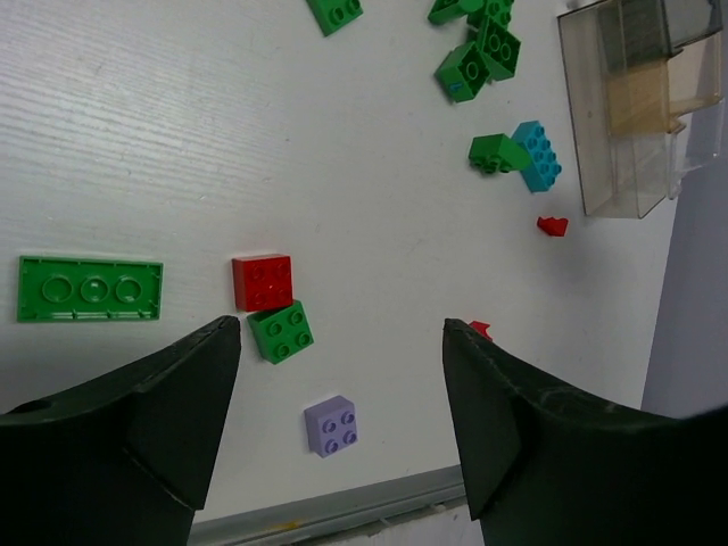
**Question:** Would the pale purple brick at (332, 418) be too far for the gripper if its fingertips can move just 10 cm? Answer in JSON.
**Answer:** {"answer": true}

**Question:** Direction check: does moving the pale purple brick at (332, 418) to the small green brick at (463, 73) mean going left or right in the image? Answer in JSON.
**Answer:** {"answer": "right"}

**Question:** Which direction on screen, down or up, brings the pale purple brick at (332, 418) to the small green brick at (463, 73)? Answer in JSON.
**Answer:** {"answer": "up"}

